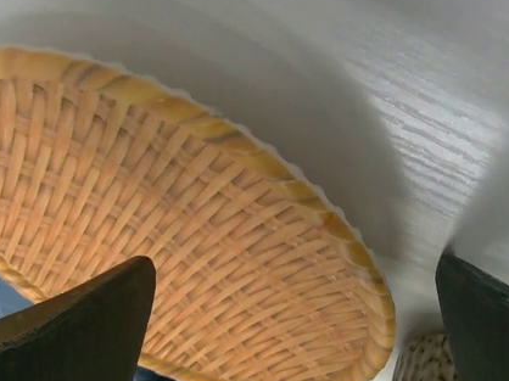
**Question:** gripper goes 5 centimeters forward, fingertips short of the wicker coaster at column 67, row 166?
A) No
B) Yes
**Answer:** A)

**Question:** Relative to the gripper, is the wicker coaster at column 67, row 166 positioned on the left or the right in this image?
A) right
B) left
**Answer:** B)

